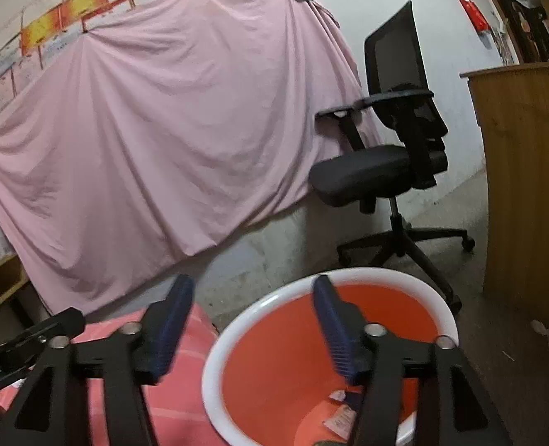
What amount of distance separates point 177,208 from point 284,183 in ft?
1.451

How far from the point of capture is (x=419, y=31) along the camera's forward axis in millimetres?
1087

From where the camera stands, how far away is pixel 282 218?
109.9cm

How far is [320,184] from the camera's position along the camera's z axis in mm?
786

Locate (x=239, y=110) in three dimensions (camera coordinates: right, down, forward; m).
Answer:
(-0.134, -0.445, 0.934)

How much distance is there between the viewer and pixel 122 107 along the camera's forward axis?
795 mm

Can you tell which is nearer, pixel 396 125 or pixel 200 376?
pixel 200 376

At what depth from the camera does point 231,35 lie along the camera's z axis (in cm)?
85.4

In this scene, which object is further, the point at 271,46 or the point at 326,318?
the point at 271,46

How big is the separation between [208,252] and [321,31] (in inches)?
44.61

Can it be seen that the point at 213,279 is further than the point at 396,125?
Yes

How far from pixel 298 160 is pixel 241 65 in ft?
1.530

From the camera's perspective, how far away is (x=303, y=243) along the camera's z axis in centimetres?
115.6

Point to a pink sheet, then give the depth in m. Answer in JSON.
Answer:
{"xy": [168, 135], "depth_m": 0.875}

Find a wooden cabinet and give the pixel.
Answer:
(530, 168)

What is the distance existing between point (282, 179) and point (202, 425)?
92.7 centimetres

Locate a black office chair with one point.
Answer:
(388, 155)

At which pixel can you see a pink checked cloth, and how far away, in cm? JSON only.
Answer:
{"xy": [185, 404], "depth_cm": 19.3}

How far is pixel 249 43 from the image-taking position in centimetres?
87.9

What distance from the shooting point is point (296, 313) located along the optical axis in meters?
0.355

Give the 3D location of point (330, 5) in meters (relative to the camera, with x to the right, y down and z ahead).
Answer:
(0.324, -1.102, 0.927)
